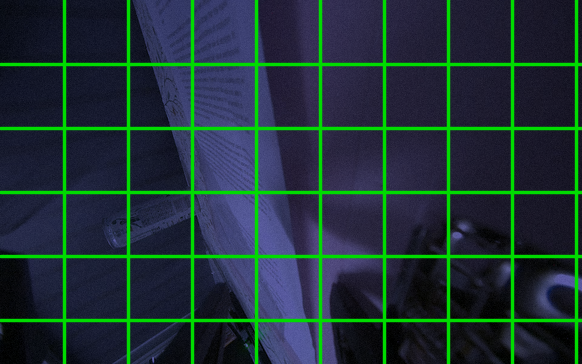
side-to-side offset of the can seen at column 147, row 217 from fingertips 22.6 centimetres left
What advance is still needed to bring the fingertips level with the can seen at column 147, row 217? 22.7 centimetres
